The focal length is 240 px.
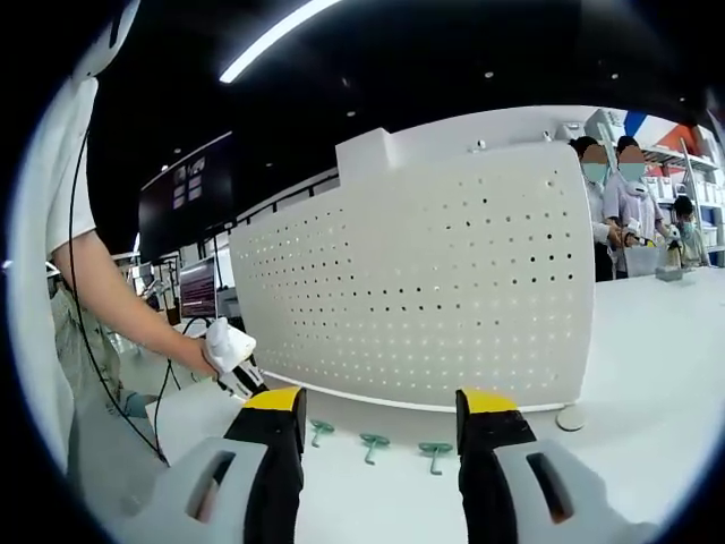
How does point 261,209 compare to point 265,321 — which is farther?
point 261,209

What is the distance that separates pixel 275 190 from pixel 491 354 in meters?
4.558

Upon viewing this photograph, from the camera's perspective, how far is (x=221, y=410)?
37.2 cm

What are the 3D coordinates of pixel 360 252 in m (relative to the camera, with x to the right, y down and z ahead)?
(-0.022, -0.039, 0.354)

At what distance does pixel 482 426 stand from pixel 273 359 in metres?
0.553

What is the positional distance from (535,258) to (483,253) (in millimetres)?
69

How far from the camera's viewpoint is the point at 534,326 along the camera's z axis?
0.258 meters

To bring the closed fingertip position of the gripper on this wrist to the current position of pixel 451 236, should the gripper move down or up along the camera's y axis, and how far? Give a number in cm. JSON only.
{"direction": "up", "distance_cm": 10.9}

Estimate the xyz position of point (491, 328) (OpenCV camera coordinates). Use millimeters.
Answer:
(152, 65, 286)

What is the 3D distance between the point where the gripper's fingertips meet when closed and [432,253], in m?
0.208

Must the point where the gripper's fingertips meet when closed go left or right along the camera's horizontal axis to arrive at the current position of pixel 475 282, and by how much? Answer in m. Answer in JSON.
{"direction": "right", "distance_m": 0.115}

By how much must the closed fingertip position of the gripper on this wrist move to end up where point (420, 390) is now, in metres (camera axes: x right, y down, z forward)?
(0.061, 0.124, 0.222)

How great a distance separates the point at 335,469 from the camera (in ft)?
0.783

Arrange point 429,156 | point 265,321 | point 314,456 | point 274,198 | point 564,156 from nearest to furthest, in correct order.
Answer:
1. point 564,156
2. point 314,456
3. point 265,321
4. point 429,156
5. point 274,198

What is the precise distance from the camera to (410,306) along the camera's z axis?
0.333 meters

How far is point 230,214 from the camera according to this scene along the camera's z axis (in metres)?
0.627

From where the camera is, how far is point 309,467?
9.52 inches

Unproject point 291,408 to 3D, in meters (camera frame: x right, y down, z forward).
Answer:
(-0.033, 0.051, 0.079)

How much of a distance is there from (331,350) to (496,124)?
2.972 meters

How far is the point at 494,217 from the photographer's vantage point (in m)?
0.261

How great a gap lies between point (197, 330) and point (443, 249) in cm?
80.6

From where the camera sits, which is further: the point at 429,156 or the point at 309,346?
the point at 429,156

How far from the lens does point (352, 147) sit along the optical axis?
2820 millimetres

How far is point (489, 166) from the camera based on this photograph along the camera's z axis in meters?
0.250

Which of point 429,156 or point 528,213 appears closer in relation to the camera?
point 528,213

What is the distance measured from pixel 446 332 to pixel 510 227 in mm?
163

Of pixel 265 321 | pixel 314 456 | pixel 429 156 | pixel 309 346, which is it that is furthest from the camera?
pixel 429 156
